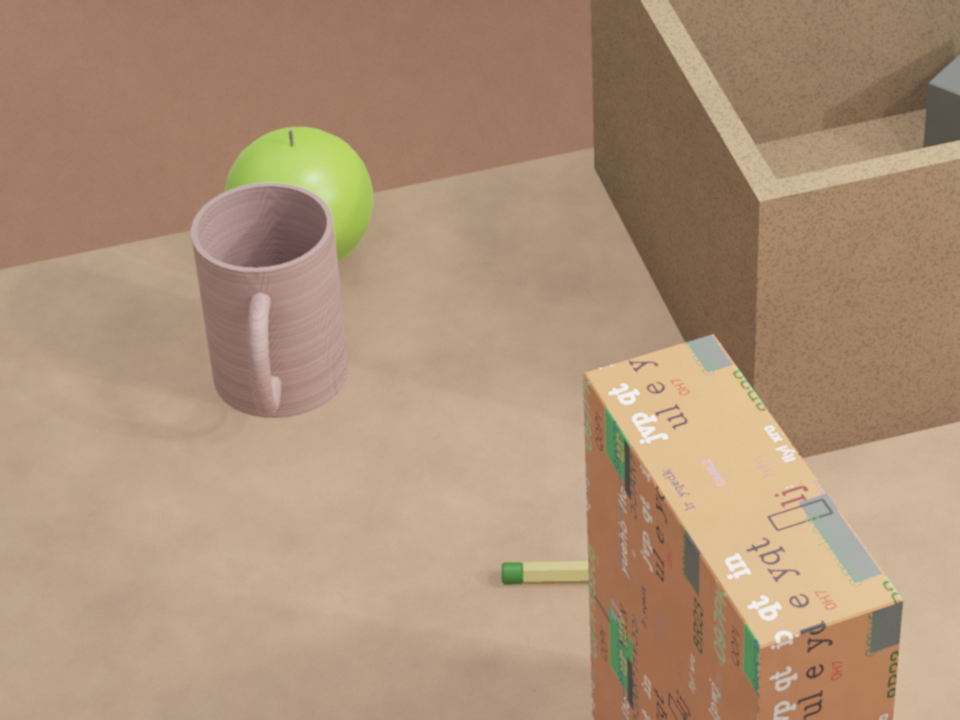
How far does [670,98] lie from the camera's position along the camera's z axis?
1.316 metres

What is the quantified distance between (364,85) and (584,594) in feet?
6.173

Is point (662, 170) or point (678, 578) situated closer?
point (678, 578)

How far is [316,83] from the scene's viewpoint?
3.089m

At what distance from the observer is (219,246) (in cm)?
135.8

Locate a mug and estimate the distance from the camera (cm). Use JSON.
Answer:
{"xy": [274, 308], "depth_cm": 131.4}

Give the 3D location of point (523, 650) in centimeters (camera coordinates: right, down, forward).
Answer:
(2.0, 13.5, 123.5)

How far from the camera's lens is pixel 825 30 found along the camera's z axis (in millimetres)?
1472

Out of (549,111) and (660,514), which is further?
(549,111)

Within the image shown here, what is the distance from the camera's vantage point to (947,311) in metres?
1.283

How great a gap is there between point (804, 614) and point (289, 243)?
490 millimetres

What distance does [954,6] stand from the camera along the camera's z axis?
1486 mm

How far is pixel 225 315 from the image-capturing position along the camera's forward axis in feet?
4.344

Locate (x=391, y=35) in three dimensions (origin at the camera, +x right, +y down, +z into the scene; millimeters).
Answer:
(-105, -387, 3155)

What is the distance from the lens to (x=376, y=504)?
1312 millimetres

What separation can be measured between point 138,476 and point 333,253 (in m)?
0.150

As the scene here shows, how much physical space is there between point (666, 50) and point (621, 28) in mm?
81

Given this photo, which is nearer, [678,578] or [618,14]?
[678,578]
